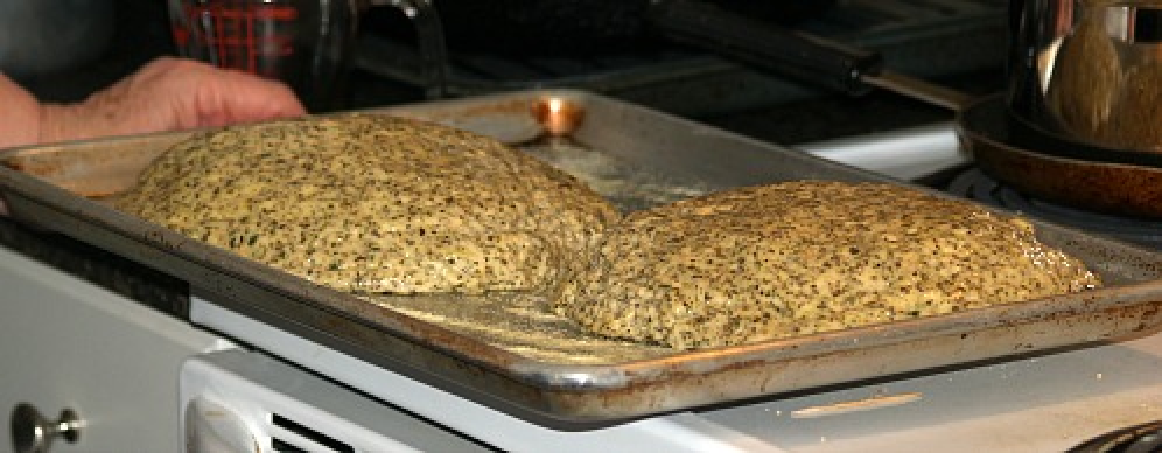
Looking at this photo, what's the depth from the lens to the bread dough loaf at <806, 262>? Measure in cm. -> 152 centimetres.
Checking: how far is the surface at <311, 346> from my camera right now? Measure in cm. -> 156 centimetres.
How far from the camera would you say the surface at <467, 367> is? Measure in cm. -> 141 centimetres.
